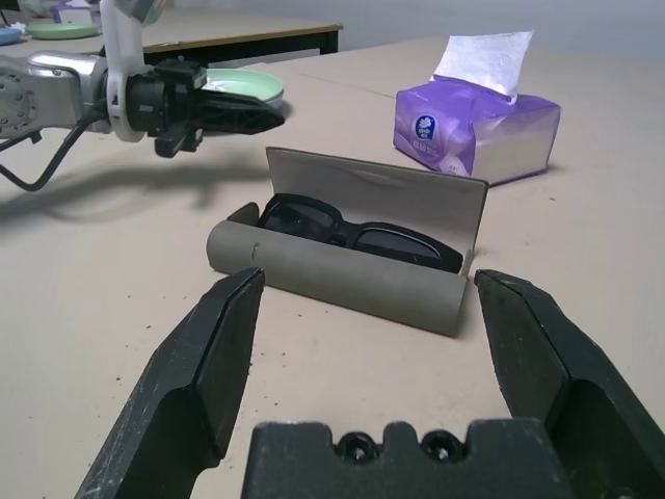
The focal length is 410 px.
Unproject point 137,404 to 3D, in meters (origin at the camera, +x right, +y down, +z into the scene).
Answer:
(-0.033, 0.027, 0.071)

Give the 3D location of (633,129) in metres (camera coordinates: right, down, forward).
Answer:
(0.367, -0.142, 0.484)

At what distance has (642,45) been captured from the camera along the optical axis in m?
1.11

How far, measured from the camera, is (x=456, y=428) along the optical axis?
164mm

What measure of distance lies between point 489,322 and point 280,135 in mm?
389

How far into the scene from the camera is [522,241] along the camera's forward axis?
0.28 m

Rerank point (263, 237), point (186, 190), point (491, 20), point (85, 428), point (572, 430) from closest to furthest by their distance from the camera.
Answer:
point (572, 430), point (85, 428), point (263, 237), point (186, 190), point (491, 20)

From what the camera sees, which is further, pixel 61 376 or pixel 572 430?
pixel 61 376

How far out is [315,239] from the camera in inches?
9.72

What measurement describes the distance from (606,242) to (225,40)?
3.805 ft

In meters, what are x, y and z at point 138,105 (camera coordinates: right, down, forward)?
(-0.140, -0.107, 0.305)

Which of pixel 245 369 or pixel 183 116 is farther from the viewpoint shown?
pixel 183 116

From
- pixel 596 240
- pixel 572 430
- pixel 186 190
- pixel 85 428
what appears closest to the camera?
pixel 572 430

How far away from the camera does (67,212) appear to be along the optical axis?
0.31 meters

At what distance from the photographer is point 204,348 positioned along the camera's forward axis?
0.08 meters

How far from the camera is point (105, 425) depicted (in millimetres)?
163

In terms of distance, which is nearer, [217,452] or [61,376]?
[217,452]

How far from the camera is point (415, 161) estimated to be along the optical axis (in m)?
0.40

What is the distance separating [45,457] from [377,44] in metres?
1.90

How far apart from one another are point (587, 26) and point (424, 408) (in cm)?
143.4

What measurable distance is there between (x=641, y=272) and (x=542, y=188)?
12.1 centimetres

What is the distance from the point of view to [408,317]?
0.690 ft

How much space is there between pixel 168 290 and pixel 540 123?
321mm
